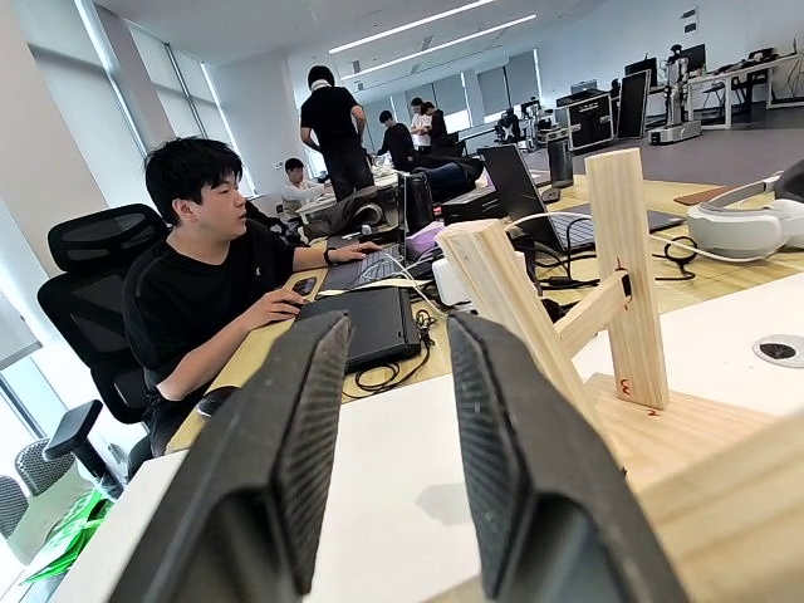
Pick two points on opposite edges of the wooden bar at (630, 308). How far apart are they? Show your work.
Actual size: about 20.7 cm
Edges: (612, 153), (642, 405)
Apparent size = sqrt((642 - 612)^2 + (405 - 153)^2) = 254 px
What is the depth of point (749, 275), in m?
0.522
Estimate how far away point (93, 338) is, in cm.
115.1
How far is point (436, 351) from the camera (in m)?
0.579
